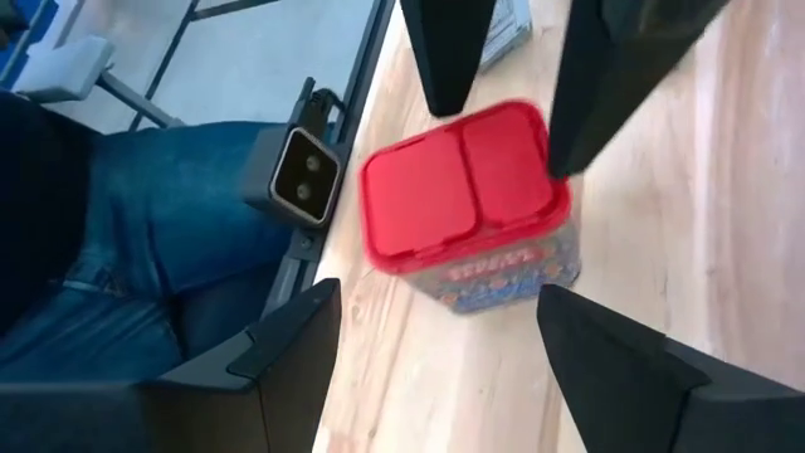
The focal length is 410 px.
sideways move needed to align with the red paprika tin at pixel (471, 232)? Measure in metres. 0.009 metres right.
Relative to the claw's center line in the wrist camera, how far up or down is the red paprika tin at pixel (471, 232)? Measure in metres. 0.013 metres up.
How much farther forward along the gripper's pointing direction is the red paprika tin at pixel (471, 232) than the fingertips? Measure in metres. 0.015 metres.
